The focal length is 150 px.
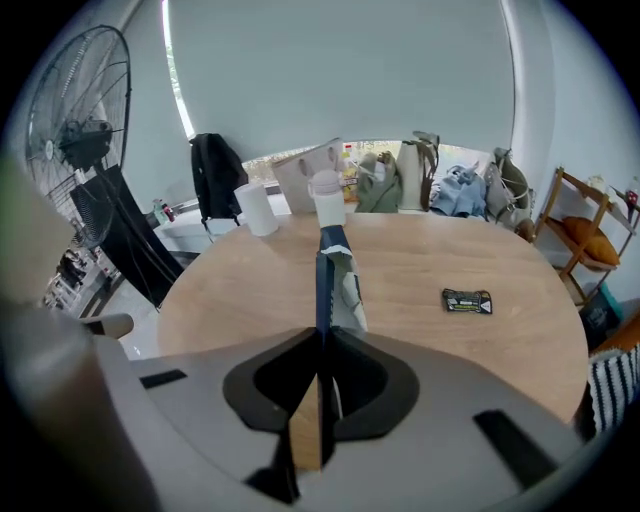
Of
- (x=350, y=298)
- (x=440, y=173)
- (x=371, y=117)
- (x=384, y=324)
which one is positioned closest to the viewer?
(x=350, y=298)

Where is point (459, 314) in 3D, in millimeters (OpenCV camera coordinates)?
(191, 83, 164)

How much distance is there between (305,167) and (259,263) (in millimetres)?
358

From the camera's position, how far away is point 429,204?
45.2 centimetres

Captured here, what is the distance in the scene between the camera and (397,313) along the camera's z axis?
0.623 ft

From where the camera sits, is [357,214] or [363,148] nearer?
[357,214]

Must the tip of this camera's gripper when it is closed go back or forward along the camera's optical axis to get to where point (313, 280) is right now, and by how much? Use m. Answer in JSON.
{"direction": "forward", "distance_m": 0.153}

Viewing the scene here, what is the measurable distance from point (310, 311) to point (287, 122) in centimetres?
77.2

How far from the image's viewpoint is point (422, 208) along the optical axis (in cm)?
47.5

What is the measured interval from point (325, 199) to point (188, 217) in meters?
1.35

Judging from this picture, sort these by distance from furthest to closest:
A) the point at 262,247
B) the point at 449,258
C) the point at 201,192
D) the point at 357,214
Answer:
the point at 201,192
the point at 357,214
the point at 262,247
the point at 449,258

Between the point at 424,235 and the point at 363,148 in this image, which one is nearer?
the point at 424,235

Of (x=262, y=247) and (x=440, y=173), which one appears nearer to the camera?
(x=262, y=247)

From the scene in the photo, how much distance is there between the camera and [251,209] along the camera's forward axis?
0.36m

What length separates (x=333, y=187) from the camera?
30.0cm

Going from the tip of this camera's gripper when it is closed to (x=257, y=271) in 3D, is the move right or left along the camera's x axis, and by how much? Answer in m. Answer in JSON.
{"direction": "left", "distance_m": 0.132}

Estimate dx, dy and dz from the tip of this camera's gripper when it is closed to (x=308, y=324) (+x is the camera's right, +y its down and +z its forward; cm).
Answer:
(-1.5, 4.3, 9.4)

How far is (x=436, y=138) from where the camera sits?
403mm

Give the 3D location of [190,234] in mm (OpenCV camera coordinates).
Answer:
(-1031, -163, 938)

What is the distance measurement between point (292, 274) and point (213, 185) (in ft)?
2.23

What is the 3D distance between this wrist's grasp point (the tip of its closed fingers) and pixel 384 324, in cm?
12.1

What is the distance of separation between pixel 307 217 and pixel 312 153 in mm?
247

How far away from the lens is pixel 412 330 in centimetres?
16.8

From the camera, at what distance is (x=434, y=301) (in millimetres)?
189

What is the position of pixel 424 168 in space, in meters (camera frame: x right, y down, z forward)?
(0.315, -0.275, 0.386)

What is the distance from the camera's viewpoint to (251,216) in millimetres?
375

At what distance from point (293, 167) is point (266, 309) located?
42.5 centimetres
